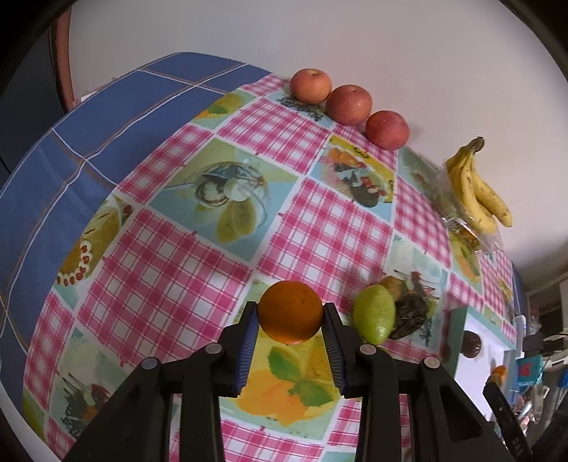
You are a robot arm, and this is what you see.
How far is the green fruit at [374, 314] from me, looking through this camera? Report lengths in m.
0.157 meters
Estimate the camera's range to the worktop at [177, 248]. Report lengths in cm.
16.0 centimeters
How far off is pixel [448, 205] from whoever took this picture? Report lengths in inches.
10.4 inches
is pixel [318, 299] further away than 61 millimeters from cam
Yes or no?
yes
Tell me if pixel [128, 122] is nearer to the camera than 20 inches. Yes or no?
yes
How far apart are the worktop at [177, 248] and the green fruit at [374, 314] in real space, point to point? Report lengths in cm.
16.6 centimeters
